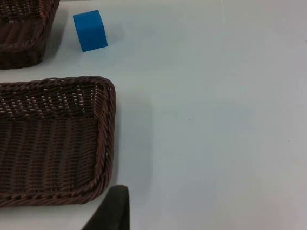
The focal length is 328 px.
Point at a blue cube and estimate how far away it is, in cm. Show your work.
Pixel: (90, 29)
Edge pixels: (77, 34), (104, 27)
Span in the image = sqrt((104 - 77)**2 + (34 - 27)**2) = 28 px
Real span ~ 4.9 cm
Depth = focal length * real span / span in the image = 328 * 4.9 / 28 = 57.4 cm
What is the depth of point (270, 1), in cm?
66.5
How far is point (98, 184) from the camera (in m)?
0.38
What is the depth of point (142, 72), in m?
0.57
